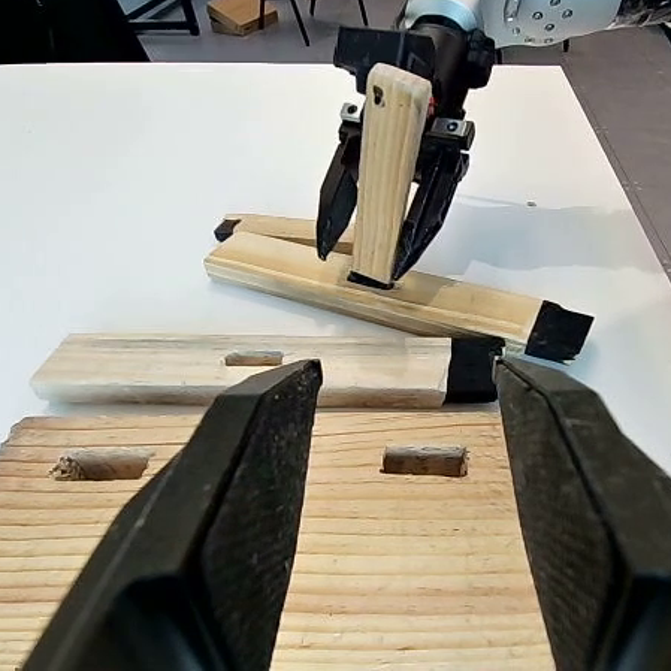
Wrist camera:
measured distance the slotted leg at [472, 305] to the crossbar at [390, 147] ... 99 millimetres.
gripper opening for the crossbar ... 27 millimetres.
distance camera to the slotted leg ... 264 millimetres.
the crossbar length ... 99 millimetres.
